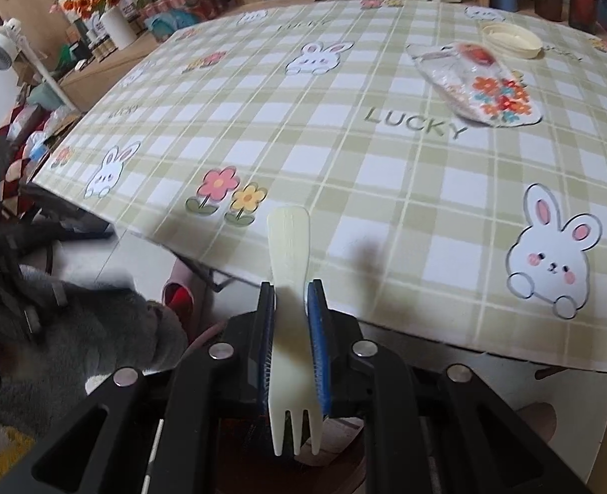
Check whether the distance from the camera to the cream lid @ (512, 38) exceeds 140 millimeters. yes
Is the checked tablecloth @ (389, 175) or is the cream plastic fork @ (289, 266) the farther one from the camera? The checked tablecloth is deeper.
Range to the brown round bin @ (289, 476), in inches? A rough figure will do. About 15 inches from the camera.
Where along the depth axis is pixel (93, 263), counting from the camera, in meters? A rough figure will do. Somewhere near 0.98 meters.
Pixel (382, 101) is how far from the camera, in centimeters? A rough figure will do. The camera is 27 centimeters from pixel (382, 101).
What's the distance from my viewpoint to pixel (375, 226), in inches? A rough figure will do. Pixel (375, 226) sits about 8 inches away.
